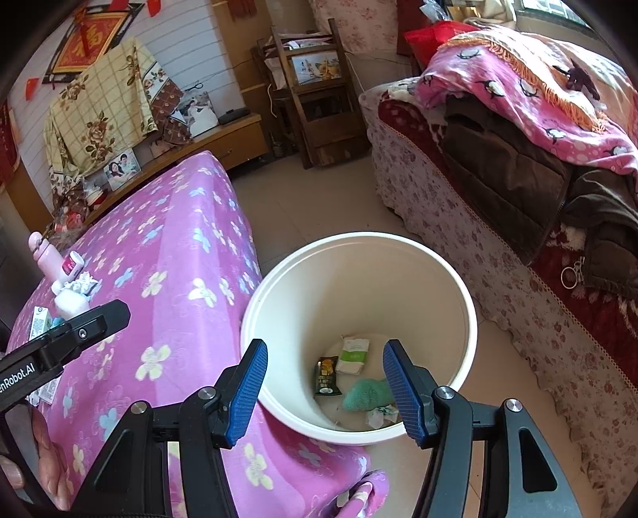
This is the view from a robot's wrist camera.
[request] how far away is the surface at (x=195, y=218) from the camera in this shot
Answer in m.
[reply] ~0.323 m
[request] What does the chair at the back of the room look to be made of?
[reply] Brown wood.
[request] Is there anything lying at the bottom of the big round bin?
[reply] Yes, a few small items are lying inside it.
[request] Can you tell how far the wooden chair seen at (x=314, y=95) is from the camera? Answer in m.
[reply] ~1.069 m
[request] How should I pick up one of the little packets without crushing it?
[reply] Pinch it gently by its edges.
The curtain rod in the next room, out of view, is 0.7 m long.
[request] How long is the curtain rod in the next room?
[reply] The curtain rod is 0.7 m long.
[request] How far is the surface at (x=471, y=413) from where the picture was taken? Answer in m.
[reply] ~0.060 m
